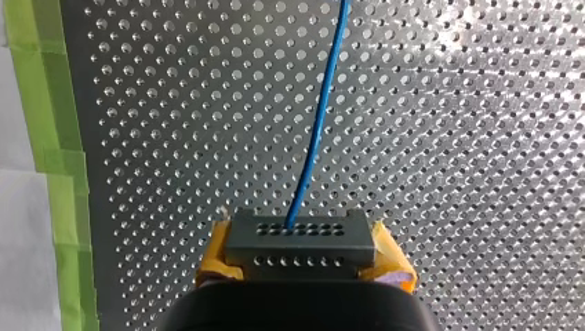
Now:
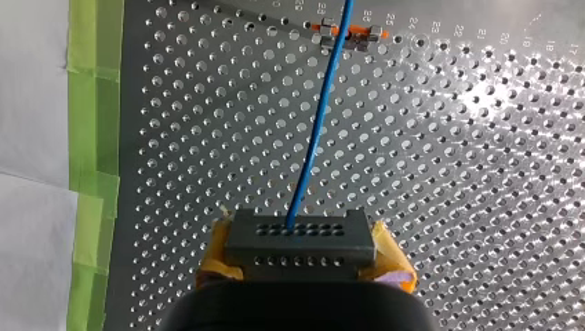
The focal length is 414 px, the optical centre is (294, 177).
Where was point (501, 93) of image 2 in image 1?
[449, 12]
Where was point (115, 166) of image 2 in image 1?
[78, 141]
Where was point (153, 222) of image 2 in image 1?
[127, 192]
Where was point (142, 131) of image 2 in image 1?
[99, 101]
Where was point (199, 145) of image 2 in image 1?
[158, 108]
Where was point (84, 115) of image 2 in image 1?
[37, 93]
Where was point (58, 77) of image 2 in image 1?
[3, 56]
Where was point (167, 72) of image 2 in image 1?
[113, 36]
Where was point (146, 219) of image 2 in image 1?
[119, 191]
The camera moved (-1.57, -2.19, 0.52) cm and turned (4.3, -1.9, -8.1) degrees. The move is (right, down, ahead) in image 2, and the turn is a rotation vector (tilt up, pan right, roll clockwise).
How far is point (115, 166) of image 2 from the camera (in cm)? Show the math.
In image 1: (78, 141)
Lens distortion: small
Without the rotation = (78, 141) rotated by (-4.3, 1.9, 8.1) degrees = (101, 144)
Disparity in y = 144 - 166 = -22 px
Pixels from centre = 144 - 177 = -33 px
Depth = (focal length * move down - pixels from centre * move ahead) / disparity = (414 * (-2.19) - (-33) * 0.52) / (-22) = (-906.66 - (-17.16)) / (-22) = -889.5 / (-22) = 40.4 cm
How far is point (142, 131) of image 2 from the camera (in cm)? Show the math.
In image 1: (99, 101)
Lens distortion: small
Without the rotation = (99, 101) rotated by (-4.3, 1.9, 8.1) degrees = (128, 109)
Disparity in y = 109 - 131 = -22 px
Pixels from centre = 109 - 177 = -68 px
Depth = (focal length * move down - pixels from centre * move ahead) / disparity = (414 * (-2.19) - (-68) * 0.52) / (-22) = (-906.66 - (-35.36)) / (-22) = -871.3 / (-22) = 39.6 cm
